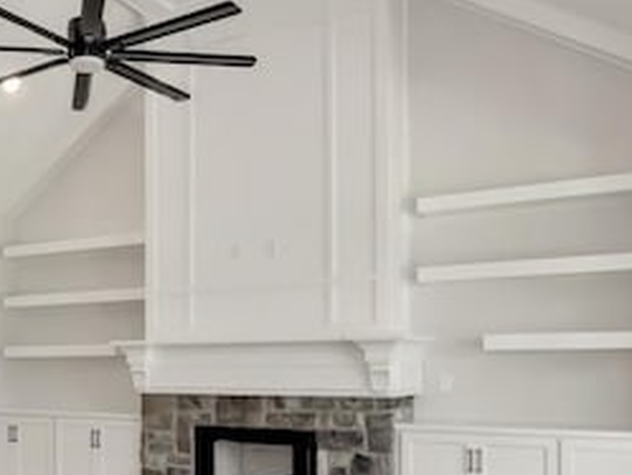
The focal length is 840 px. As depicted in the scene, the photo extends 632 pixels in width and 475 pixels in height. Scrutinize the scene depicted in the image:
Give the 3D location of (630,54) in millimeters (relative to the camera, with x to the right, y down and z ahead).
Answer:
(1777, -1031, 5462)

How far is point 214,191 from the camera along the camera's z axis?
6201 millimetres

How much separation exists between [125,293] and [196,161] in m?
1.27

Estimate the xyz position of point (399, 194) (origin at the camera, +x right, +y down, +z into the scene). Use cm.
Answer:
(53, -27, 589)

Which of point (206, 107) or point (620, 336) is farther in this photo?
point (206, 107)

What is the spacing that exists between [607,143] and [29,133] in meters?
4.48

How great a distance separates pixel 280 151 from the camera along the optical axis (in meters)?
6.05

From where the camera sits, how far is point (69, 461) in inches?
263

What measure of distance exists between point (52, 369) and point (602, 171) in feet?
15.6

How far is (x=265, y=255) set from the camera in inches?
236

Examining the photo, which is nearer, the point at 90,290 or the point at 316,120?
the point at 316,120

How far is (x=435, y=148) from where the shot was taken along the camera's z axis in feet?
19.9

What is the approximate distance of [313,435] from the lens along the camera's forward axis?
19.0 feet

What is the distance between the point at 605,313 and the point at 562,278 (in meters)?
0.33

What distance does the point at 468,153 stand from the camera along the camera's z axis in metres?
5.99

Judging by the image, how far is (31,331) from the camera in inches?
296

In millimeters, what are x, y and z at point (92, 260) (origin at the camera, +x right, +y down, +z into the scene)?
(-2001, 199, 7349)

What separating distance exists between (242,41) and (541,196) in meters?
2.32

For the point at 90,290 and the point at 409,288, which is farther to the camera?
the point at 90,290

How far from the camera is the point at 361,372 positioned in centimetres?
561

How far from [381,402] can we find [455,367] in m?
0.58
